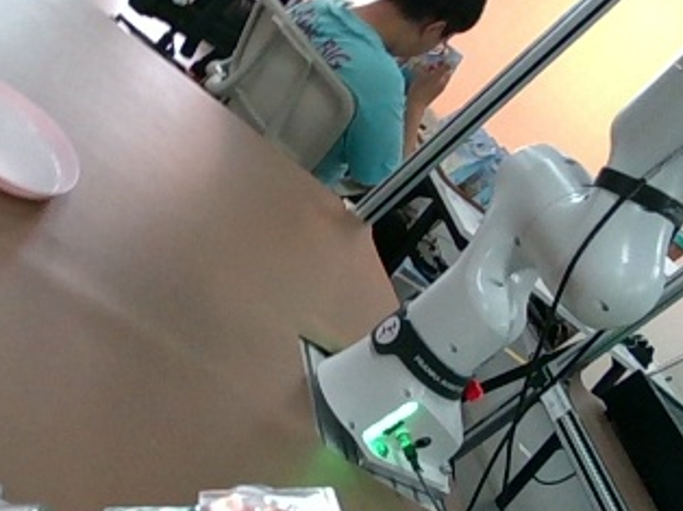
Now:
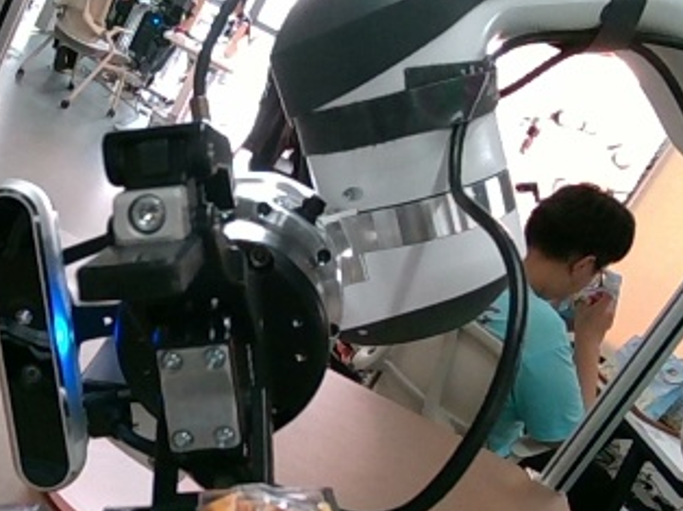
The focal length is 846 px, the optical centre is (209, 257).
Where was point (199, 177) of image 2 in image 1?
moved
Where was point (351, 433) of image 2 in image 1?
[200, 137]
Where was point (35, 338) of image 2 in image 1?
moved
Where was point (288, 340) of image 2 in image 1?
moved
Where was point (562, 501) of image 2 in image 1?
[367, 229]
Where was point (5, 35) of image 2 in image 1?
out of view
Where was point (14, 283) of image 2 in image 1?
moved
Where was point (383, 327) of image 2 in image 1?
moved
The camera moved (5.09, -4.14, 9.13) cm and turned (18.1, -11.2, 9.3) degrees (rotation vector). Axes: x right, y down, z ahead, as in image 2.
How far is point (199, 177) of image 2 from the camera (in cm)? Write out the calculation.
Same point in image 1: it moved, so can't triangulate
Depth by eye ~ 29.2 cm
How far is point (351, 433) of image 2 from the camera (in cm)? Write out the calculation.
Same point in image 1: (200, 137)
Lens distortion: small
Without the rotation = (200, 137) rotated by (-18.1, 11.2, -9.3) degrees = (371, 396)
Disparity in y = 396 - 433 = -37 px
Pixels from centre = 396 - 257 = 139 px
Depth = (focal length * move down - pixels from centre * move ahead) / disparity = (846 * (-4.14) - 139 * 9.13) / (-37) = (-3502.44 - 1269.07) / (-37) = -4771.51 / (-37) = 129.0 cm
